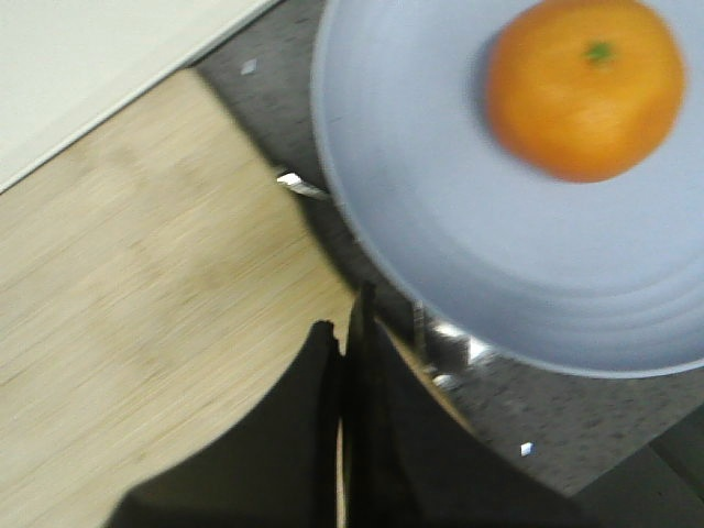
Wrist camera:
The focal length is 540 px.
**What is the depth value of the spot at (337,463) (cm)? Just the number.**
10.4

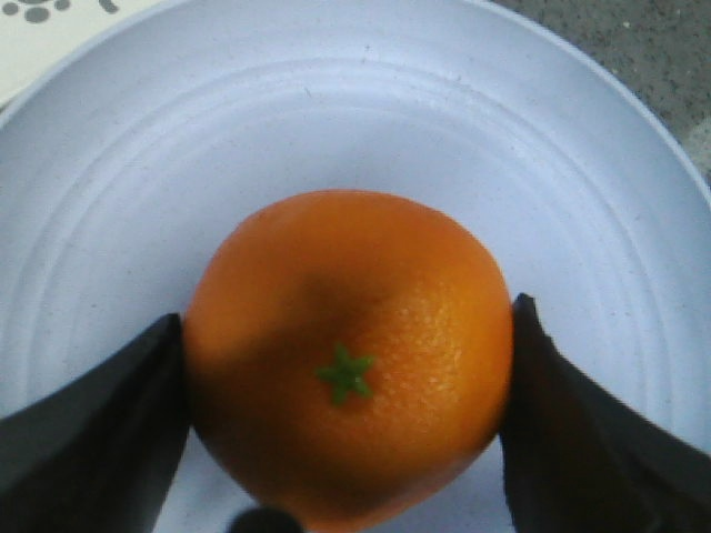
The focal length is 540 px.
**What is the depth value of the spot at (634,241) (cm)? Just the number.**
17.4

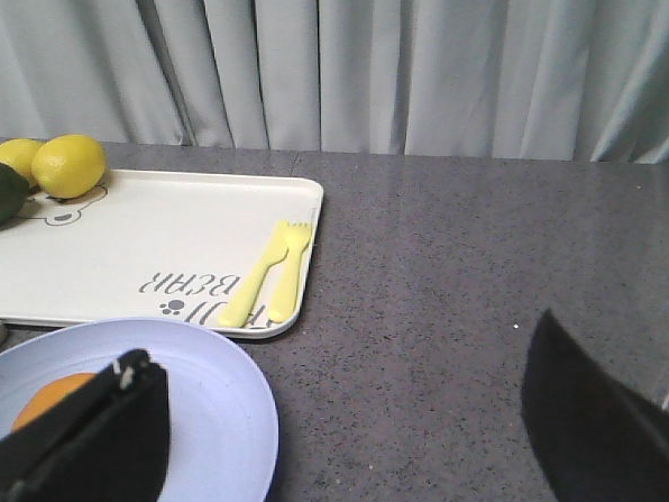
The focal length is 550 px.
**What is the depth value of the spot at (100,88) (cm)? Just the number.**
72.2

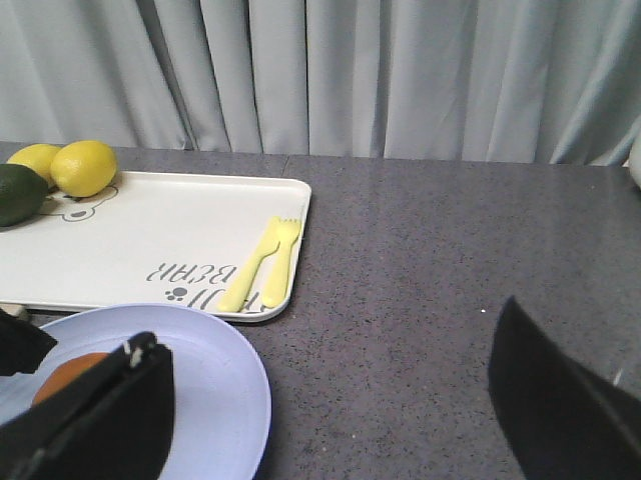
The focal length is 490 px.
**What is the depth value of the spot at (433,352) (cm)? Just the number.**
40.7

